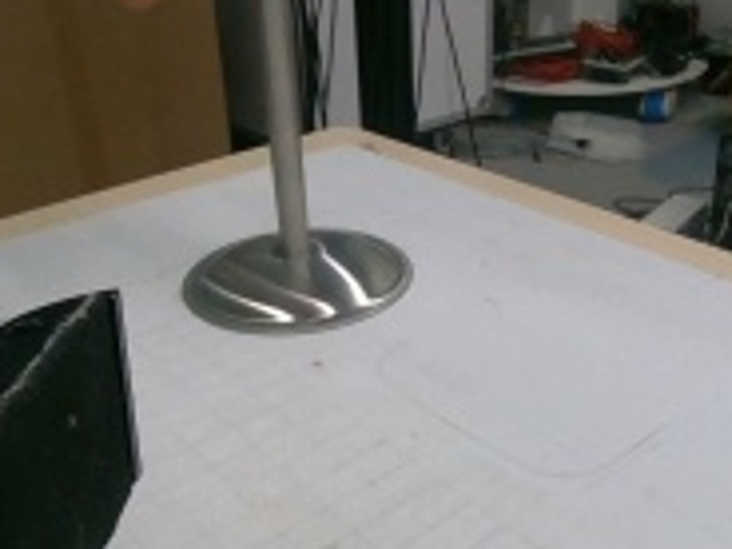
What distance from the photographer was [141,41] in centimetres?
200.1

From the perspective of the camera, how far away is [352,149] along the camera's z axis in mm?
801

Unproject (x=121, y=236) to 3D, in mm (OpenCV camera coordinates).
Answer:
(-181, -28, 648)

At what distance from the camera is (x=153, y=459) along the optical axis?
40.5 cm

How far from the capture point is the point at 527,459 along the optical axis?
15.32 inches

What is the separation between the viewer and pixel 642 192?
244.7 cm

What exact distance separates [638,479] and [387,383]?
0.137 metres

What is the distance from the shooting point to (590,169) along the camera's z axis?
2640 mm

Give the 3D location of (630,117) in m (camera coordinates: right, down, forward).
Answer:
(0.930, -0.551, 3.031)

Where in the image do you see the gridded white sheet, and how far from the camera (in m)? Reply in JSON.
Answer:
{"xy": [499, 483], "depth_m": 0.375}

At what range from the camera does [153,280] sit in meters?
0.576

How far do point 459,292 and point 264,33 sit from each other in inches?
7.57

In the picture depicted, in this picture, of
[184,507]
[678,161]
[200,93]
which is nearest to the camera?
[184,507]

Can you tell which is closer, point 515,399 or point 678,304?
point 515,399

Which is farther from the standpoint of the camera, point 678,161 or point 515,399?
point 678,161

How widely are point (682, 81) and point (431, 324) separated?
9.144ft

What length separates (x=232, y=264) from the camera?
578mm

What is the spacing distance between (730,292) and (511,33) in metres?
2.915
